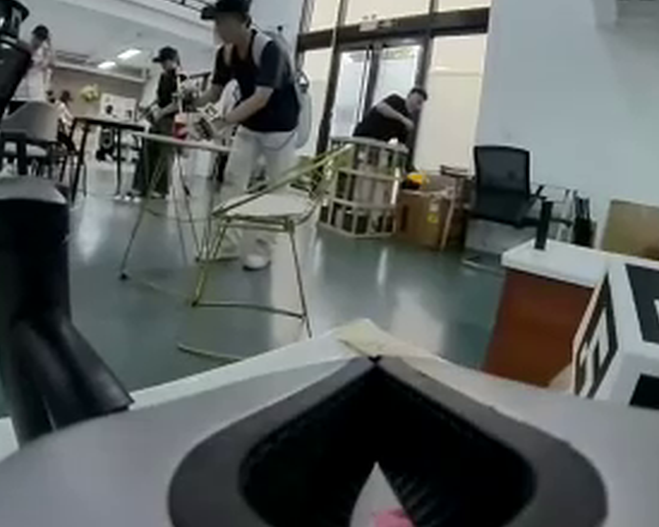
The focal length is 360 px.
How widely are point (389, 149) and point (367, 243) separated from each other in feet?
2.924

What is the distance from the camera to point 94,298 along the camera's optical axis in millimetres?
1360

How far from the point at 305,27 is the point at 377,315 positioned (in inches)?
213.39

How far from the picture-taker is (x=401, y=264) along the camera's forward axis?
8.333 ft

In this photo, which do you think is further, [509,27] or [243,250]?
[509,27]

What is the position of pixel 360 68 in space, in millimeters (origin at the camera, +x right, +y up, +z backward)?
(403, 2732, -4569)

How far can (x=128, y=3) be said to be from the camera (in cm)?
405.9

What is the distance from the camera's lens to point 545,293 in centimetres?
91.2

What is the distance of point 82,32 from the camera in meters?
4.493

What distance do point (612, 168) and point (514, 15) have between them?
1.867m

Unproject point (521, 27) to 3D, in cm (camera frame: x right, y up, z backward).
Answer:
(192.7, 232.1, -281.0)

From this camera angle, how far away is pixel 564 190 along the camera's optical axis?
8.681ft

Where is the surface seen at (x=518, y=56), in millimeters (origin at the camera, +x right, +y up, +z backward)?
(1888, 2016, -2900)

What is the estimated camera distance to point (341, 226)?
3.277 m

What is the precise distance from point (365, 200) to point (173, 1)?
470.5cm

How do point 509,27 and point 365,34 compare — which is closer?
point 509,27

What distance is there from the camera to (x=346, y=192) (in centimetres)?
320.6

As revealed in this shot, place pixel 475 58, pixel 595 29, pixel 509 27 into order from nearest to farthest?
pixel 595 29 → pixel 509 27 → pixel 475 58

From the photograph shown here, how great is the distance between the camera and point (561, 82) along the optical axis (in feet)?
8.868

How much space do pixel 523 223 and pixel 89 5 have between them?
5.904 meters

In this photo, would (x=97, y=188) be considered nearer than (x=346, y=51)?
Yes

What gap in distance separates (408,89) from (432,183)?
153.0 centimetres

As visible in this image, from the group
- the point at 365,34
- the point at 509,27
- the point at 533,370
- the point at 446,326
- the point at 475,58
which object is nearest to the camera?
the point at 533,370
